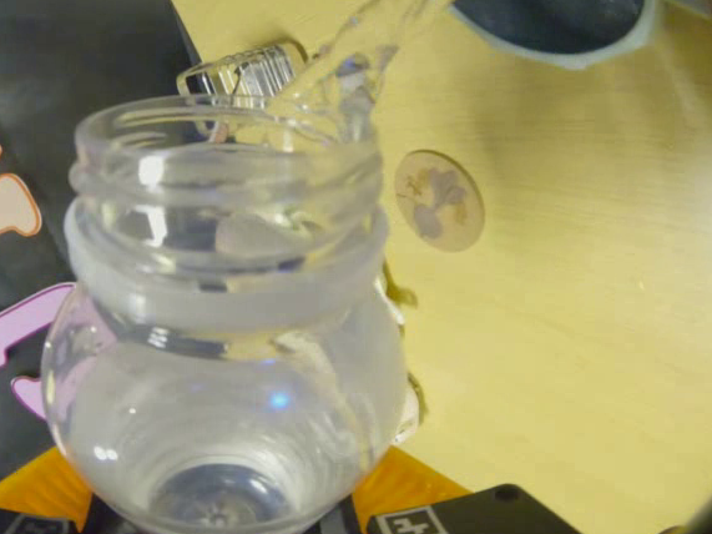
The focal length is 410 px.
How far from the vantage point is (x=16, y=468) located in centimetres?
57.1

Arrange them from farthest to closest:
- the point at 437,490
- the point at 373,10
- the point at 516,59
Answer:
the point at 373,10
the point at 516,59
the point at 437,490

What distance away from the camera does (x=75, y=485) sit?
0.239ft

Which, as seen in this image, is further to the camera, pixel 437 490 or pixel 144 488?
pixel 437 490

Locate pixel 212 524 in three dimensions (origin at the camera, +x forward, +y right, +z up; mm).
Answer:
(67, -25, -64)

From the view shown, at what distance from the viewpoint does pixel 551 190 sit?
0.236 meters

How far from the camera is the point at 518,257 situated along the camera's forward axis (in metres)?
0.285

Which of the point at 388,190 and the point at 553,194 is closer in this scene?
the point at 553,194

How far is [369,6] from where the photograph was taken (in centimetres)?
24.7

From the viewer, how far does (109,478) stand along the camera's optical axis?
64mm

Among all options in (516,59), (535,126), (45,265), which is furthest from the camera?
(45,265)

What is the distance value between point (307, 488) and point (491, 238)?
261mm

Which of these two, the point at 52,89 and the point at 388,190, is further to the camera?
the point at 52,89

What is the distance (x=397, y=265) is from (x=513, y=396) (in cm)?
19.4

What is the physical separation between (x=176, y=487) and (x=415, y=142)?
0.305m

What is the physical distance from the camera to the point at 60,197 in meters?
0.515

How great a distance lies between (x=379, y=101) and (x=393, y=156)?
55 mm

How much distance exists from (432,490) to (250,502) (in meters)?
0.051

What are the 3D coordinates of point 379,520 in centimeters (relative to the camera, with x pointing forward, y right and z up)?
(7.4, 1.1, -6.3)

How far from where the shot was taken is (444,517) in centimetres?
7.5

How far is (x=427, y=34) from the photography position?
233mm

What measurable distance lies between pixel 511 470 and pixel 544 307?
264 millimetres

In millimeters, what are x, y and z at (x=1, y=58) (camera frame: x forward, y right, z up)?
(374, -516, 393)
